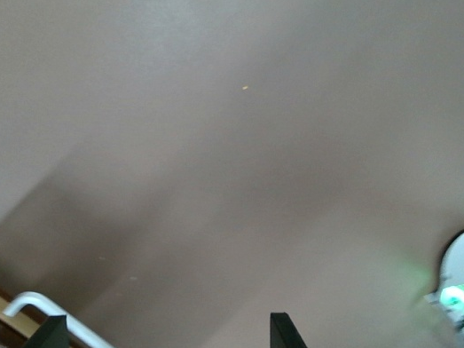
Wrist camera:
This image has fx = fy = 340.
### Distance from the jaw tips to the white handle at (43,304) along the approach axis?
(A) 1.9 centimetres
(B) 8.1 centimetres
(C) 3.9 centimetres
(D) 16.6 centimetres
D

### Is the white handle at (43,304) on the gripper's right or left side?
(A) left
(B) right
A

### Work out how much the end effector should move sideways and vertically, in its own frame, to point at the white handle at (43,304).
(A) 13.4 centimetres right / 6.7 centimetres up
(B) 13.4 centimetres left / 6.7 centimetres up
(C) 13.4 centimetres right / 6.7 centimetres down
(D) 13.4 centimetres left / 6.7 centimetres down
D

